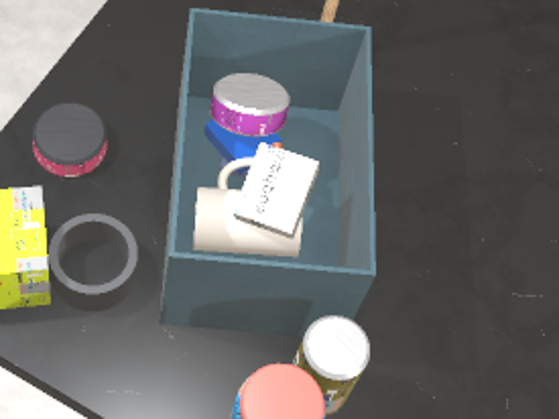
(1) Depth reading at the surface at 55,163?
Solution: 126 cm
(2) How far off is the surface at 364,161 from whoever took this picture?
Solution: 118 cm
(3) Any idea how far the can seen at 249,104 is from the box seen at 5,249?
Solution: 30 cm
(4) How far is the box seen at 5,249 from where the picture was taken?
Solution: 114 cm
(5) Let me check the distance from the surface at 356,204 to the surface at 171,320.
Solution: 23 cm
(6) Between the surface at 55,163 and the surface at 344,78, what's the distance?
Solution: 35 cm
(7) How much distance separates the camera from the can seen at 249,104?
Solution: 120 cm
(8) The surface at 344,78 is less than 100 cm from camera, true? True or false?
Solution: false
